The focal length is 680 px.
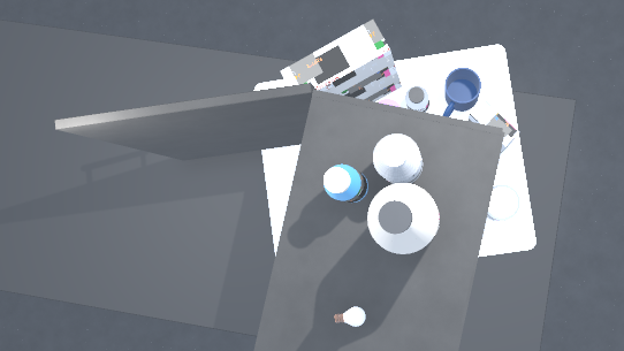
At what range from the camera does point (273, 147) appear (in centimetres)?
142.3

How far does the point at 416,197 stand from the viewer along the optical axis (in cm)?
68.5

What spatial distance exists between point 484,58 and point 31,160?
98.9cm

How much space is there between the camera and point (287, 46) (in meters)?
2.37

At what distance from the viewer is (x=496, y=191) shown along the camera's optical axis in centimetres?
121.7

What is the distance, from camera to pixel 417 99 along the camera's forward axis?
50.34 inches

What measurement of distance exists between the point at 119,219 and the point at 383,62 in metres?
0.69

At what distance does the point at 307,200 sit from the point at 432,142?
0.610 ft

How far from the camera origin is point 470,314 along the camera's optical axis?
1.33m

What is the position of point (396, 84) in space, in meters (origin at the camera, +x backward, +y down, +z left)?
(-1.345, -0.182, -0.169)

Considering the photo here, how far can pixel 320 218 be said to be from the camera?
3.015ft

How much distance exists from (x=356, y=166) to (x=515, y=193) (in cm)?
43.2

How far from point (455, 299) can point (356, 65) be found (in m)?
0.43

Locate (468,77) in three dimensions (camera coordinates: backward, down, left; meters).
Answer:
(-1.336, -0.197, -0.313)

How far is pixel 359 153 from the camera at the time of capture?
3.002ft

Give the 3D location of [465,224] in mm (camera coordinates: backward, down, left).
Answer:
(-881, 66, -203)

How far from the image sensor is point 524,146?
1.33 meters
